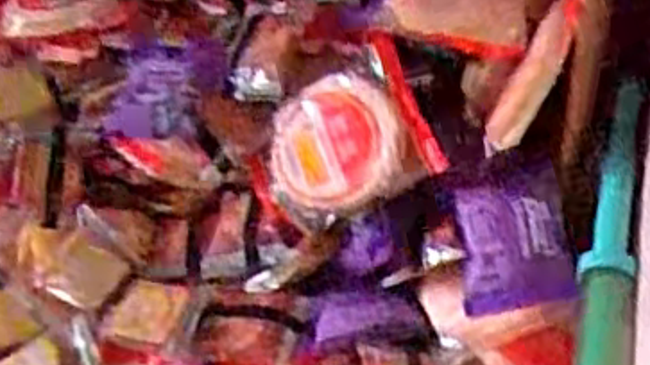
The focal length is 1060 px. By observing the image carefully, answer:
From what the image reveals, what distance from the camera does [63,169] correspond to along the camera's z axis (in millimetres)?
699

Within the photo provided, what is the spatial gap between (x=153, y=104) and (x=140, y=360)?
164 millimetres

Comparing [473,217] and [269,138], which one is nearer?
[473,217]

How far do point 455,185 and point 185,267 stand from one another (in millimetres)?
171

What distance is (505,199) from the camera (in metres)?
0.595

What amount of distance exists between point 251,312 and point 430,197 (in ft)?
0.404

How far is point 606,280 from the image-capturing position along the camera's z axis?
558 millimetres

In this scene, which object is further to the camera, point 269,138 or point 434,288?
point 269,138

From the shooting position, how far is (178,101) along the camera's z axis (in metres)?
0.683

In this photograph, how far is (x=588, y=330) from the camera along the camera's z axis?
562mm

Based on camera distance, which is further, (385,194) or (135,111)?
(135,111)

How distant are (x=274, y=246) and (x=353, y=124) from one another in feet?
0.285

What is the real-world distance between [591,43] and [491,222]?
114 mm

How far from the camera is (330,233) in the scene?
62.6cm

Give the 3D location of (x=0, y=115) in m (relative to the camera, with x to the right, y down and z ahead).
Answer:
(-0.219, -0.045, 0.720)

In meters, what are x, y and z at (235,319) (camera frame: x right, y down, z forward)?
(-0.052, 0.079, 0.617)

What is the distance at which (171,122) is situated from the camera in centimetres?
67.4

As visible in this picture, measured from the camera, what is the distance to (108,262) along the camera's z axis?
664 mm

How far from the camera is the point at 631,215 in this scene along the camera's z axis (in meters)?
0.563

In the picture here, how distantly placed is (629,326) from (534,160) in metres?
0.107

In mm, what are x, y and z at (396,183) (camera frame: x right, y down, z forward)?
(42, 0, 618)
